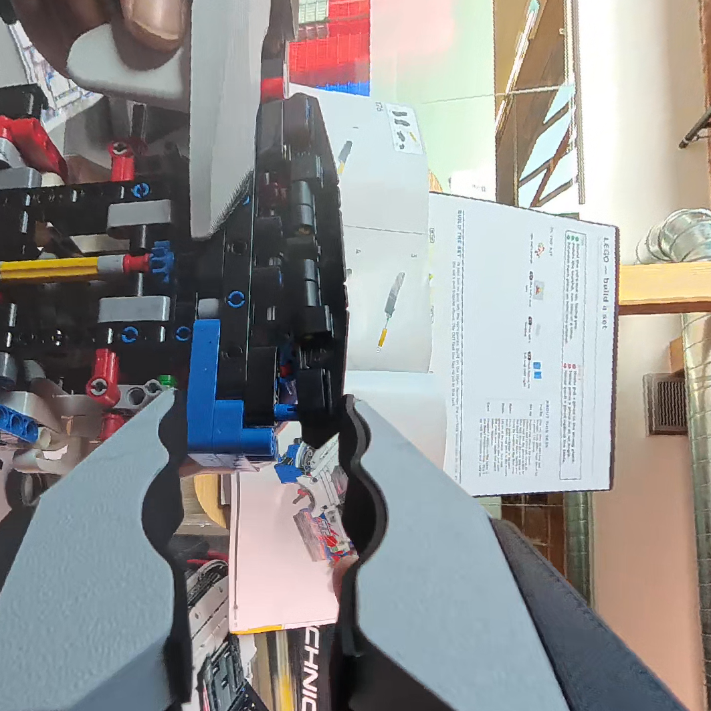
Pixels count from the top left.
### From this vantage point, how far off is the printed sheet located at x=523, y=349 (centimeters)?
58.4 centimeters

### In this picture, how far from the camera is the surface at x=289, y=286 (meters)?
0.152 meters

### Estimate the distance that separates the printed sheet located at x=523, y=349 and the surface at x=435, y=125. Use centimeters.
439.1 centimeters

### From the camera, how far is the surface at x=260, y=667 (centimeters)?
46.9 centimeters

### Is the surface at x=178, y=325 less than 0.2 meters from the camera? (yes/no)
Yes

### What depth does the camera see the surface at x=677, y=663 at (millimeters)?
3447 millimeters

